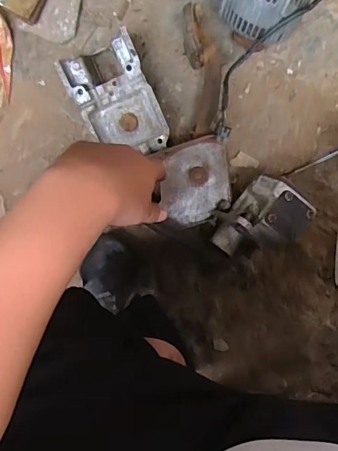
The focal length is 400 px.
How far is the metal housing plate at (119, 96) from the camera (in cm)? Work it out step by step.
Endpoints: (112, 39), (160, 150)
True size ~ 21.2 cm
Size in the image = sqrt((160 - 112)**2 + (150 - 39)**2) = 121 px
Depth = focal length * true size / size in the image = 400 * 21.2 / 121 = 70.1 cm
